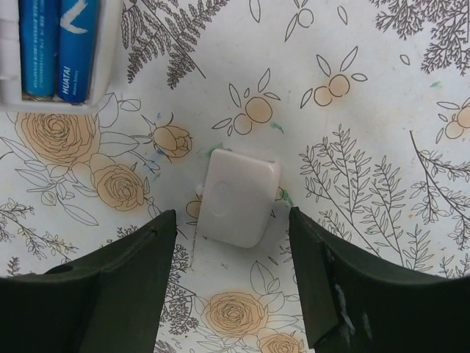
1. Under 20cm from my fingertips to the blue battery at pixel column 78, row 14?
yes
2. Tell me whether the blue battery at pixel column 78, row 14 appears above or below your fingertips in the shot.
above
